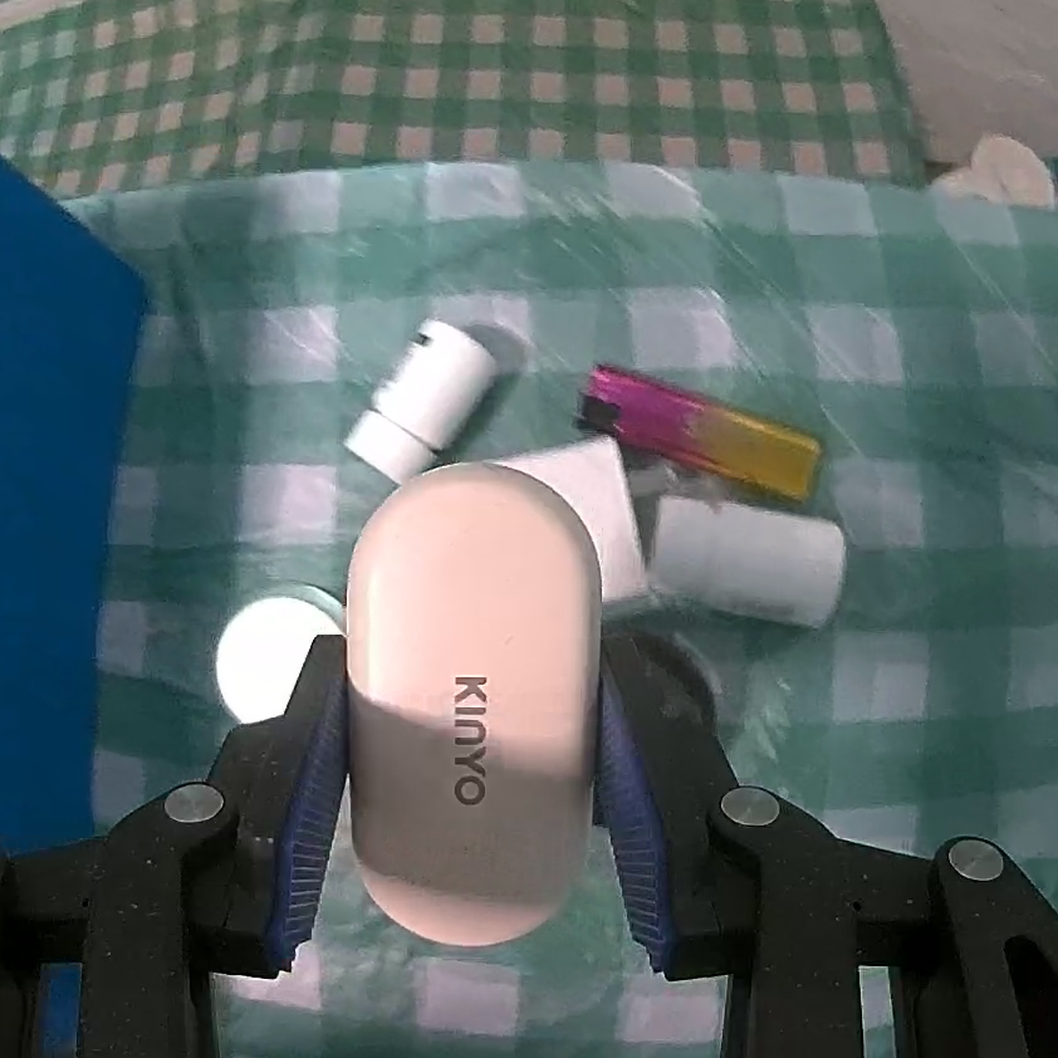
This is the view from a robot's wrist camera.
Can you tell whether the pink-yellow lighter is broader than 1 centimetre?
=> yes
Depth check: which is nearer the camera, the white oval KINYO case or the pink-yellow lighter?
=> the white oval KINYO case
In the actual world, the green checked cloth near (944,357) is how far from the pink-yellow lighter near (699,432)? No need to be exact. Say it as you would aloud.
=> ten centimetres
